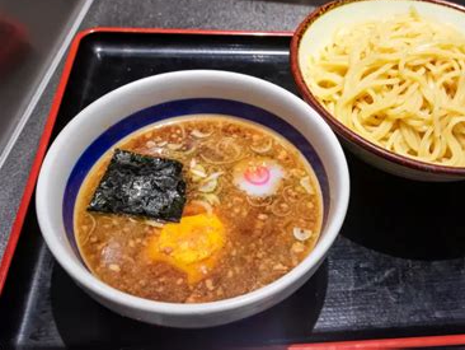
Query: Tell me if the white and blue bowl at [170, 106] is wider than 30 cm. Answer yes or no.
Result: no
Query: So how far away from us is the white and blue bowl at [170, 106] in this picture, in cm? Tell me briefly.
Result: 47.0 cm or so.
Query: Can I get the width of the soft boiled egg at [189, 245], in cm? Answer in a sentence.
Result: That'd be about 4.3 cm.
